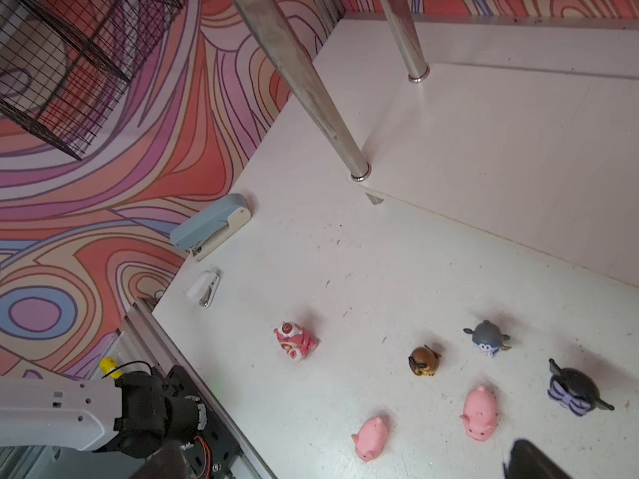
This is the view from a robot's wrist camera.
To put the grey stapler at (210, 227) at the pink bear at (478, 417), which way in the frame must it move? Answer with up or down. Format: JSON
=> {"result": "down"}
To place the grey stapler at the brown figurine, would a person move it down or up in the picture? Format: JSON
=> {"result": "down"}
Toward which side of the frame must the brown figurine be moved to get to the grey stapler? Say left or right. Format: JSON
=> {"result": "left"}
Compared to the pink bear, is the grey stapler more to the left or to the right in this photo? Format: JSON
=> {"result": "left"}
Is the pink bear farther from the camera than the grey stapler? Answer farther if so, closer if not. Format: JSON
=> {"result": "closer"}
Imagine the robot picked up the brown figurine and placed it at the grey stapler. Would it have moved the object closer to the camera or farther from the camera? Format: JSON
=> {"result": "farther"}
